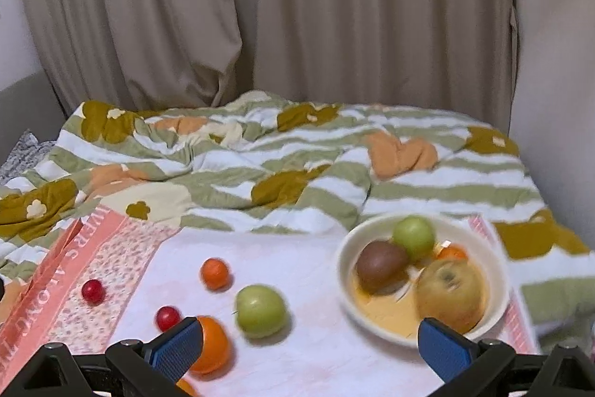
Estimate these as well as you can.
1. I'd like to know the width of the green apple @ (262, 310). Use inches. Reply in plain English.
To grasp the green apple @ (262, 310), the gripper must open about 2.1 inches.
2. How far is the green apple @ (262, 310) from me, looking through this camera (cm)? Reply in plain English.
Along the camera's viewing axis, the green apple @ (262, 310) is 33.6 centimetres out.
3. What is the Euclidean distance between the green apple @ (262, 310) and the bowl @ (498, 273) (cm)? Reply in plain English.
Taking depth into account, the green apple @ (262, 310) and the bowl @ (498, 273) are 26.8 centimetres apart.
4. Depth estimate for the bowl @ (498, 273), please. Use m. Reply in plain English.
From the lens, the bowl @ (498, 273) is about 0.364 metres away.
